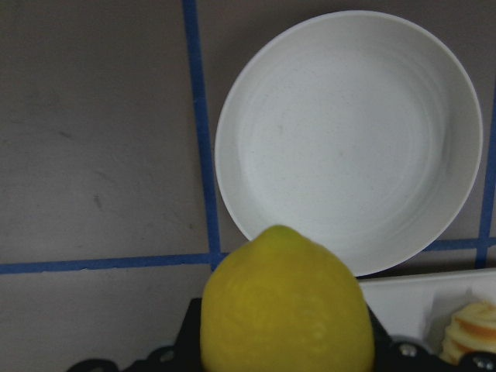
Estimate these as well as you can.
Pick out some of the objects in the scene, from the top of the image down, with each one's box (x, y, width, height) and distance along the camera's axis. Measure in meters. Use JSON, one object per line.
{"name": "white bowl", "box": [215, 11, 267, 265], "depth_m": 0.284}
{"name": "white rectangular tray", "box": [360, 269, 136, 84], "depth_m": 0.327}

